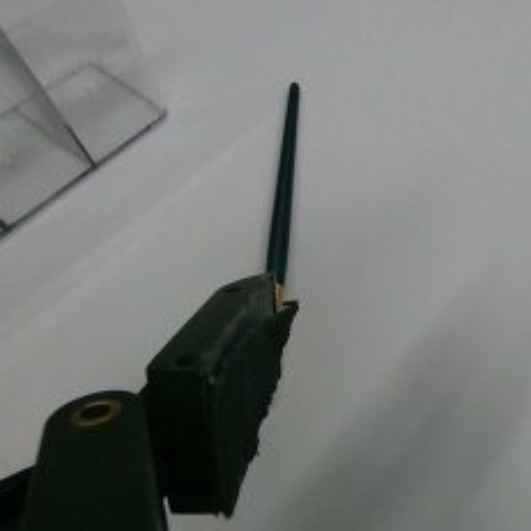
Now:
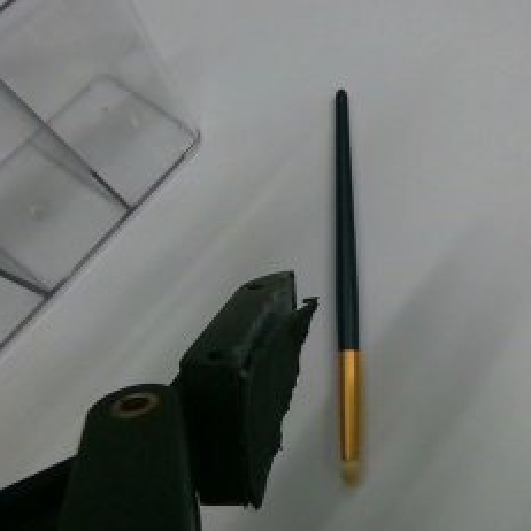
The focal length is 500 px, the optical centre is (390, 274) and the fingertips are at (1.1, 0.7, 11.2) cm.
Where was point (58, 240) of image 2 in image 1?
[24, 186]
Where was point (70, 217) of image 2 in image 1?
[38, 169]
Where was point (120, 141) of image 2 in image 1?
[96, 112]
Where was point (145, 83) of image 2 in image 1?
[126, 71]
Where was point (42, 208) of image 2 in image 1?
[15, 160]
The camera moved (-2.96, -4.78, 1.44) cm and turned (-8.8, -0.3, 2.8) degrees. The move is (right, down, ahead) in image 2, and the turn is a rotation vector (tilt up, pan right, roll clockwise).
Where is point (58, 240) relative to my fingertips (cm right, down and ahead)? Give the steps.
Same point in image 1: (24, 186)
Lens distortion: small
With the camera's turn undone = (24, 186) rotated by (8.8, 0.3, -2.8) degrees = (9, 123)
Disparity in y = 123 - 240 = -117 px
Pixels from centre = 123 - 274 = -151 px
Depth = (focal length · move down - pixels from centre · move ahead) / disparity = (500 · (-4.78) - (-151) · 1.44) / (-117) = (-2390 - (-217.44)) / (-117) = -2172.56 / (-117) = 18.6 cm
Right of the camera = (x - centre x) · depth / focal length = (58 - 390) · 18.6 / 500 = -12.4 cm
Down from the camera = (y - centre y) · depth / focal length = (240 - 274) · 18.6 / 500 = -1.3 cm
Offset = (right, down, depth) - fingertips = (-12.4, -1.3, 18.6) - (1.1, 0.7, 11.2) = (-13.5, -2.0, 7.4) cm
Would the fingertips close on that exact spot? no
